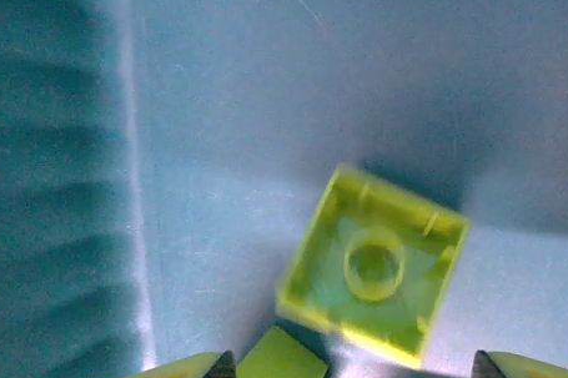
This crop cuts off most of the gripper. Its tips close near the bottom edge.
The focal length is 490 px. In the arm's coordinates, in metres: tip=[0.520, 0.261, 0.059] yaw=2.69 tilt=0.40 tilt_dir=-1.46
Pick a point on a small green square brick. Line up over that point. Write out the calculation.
Small green square brick: at (367, 276)
Spot straight below the gripper: (368, 343)
Offset right in the picture ≈ -0.001 m
Offset up in the picture ≈ 0.014 m
Picture right, in the arm's axes = (cos(yaw), sin(yaw)) = (cos(2.69), sin(2.69)) = (-0.900, 0.436)
Picture up, in the arm's axes = (-sin(yaw), cos(yaw)) = (-0.436, -0.900)
Move = offset right · picture right + offset up · picture up = -0.001 · (-0.900, 0.436) + 0.014 · (-0.436, -0.900) = (-0.005, -0.013) m
New position = tip + move = (0.520, 0.261) + (-0.005, -0.013) = (0.515, 0.248) m
Length of the move = √((-0.005)² + (-0.013)²) = 0.014 m
Already lined up (within 0.02 m)? 0.014 < 0.02, so yes
